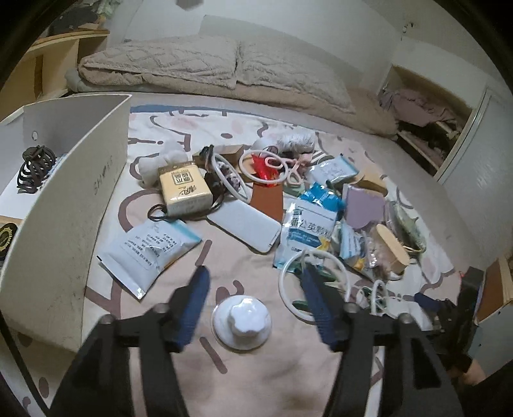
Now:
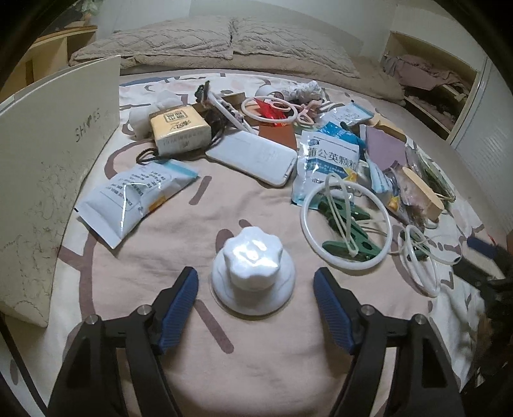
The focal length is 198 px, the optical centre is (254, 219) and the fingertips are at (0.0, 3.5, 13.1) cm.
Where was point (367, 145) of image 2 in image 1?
[346, 206]
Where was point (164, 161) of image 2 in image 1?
[173, 221]
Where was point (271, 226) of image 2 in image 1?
[256, 287]
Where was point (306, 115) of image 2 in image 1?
[296, 172]
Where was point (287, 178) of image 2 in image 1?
[271, 247]
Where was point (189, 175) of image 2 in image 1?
[195, 240]
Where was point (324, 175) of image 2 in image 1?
[302, 245]
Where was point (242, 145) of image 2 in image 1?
[238, 214]
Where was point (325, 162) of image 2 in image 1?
[304, 232]
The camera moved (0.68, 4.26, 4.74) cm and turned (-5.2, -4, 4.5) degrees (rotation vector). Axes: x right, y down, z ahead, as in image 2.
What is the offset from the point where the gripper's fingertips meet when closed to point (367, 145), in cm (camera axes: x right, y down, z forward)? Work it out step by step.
In image 1: (346, 206)
Lens distortion: too large to triangulate
Depth by eye ~ 22.3 cm
Right of the camera ~ 15.3 cm
Down from the camera ~ -10.1 cm
From the fingertips = (right, down, depth) - fingertips = (15.3, -10.1, 22.3) - (0.0, 3.5, 13.1) = (15.3, -13.6, 9.2) cm
Between the fingers? no
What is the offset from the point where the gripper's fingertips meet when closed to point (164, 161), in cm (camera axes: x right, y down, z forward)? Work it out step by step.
In image 1: (173, 221)
Lens distortion: too large to triangulate
Depth by eye ~ 15.7 cm
Right of the camera ~ -8.0 cm
Down from the camera ~ -5.1 cm
From the fingertips = (right, down, depth) - fingertips = (-8.0, -5.1, 15.7) - (0.0, 3.5, 13.1) = (-8.0, -8.6, 2.6) cm
Between the fingers? no
